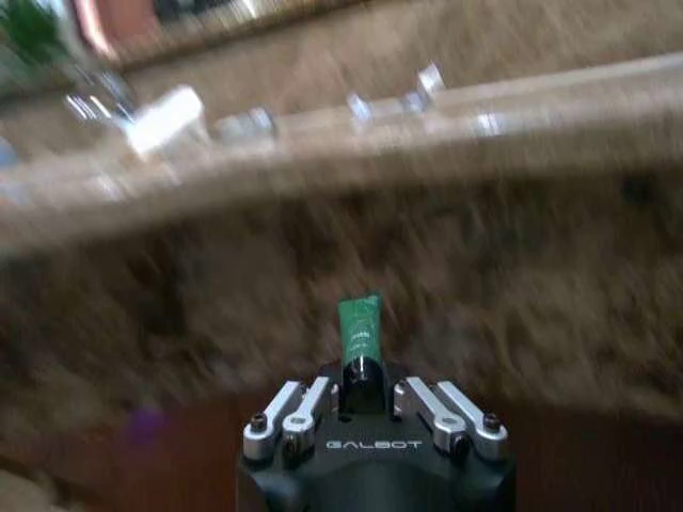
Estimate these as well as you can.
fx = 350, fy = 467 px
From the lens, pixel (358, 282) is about 36.8 centimetres away.
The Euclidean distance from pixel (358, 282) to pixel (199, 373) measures 21.6 centimetres.
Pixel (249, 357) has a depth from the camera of 42.5 centimetres.
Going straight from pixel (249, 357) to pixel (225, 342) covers 3.2 centimetres.
